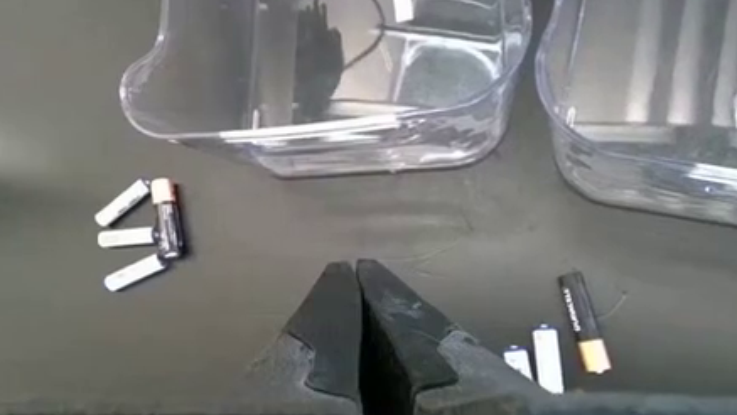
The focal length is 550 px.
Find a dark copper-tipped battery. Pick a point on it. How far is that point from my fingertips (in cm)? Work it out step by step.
Where the fingertips would meet: at (349, 287), depth ≈ 10.9 cm
Dark copper-tipped battery: at (574, 282), depth ≈ 25.0 cm
Ahead = object depth - fingertip depth = 25.0 - 10.9 = 14.1 cm
Right of the fingertips ≈ 11.7 cm
Down from the fingertips ≈ 2.2 cm
Total distance = sqrt(ahead^2 + right^2 + down^2) = sqrt(14.1^2 + 11.7^2 + 2.2^2) = 18.5 cm
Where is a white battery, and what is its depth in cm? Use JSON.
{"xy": [145, 267], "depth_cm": 33.8}
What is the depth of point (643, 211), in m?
0.251
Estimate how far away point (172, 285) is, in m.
0.335
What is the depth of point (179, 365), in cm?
32.1
